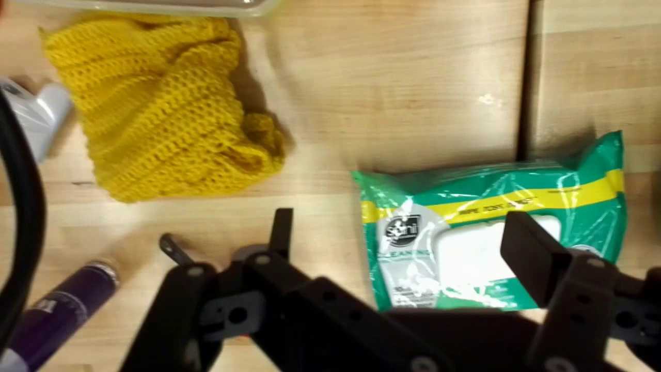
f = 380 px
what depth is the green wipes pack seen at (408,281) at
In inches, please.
14.6 in

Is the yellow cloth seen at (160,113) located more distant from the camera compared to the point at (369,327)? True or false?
true

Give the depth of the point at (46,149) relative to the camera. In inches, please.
14.9 in

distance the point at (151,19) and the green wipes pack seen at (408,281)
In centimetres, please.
32.0 cm

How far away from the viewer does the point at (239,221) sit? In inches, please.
15.9 in

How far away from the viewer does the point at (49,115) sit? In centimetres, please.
36.0 cm

